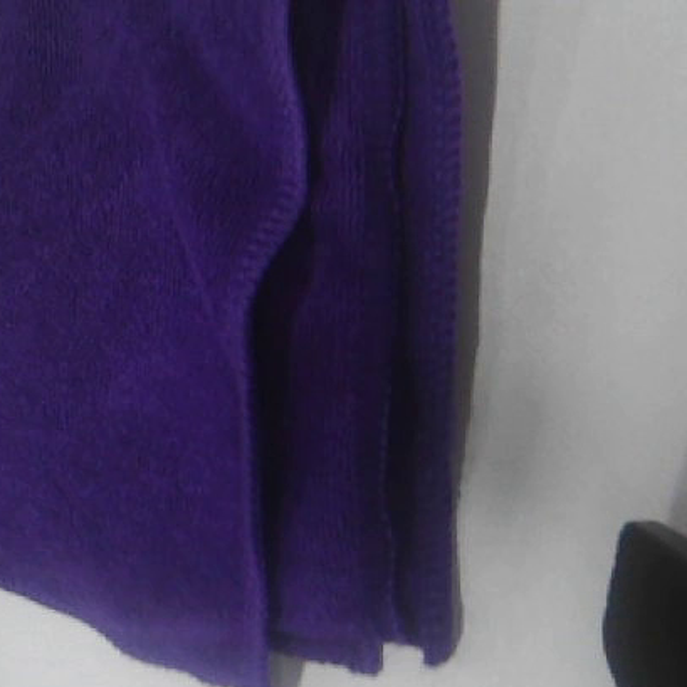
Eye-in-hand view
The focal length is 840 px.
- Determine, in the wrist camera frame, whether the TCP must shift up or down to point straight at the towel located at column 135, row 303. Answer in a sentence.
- It has to go up to point at the towel located at column 135, row 303.
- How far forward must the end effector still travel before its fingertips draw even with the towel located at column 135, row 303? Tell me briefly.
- Around 71 millimeters to go.
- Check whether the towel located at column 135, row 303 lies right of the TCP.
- No
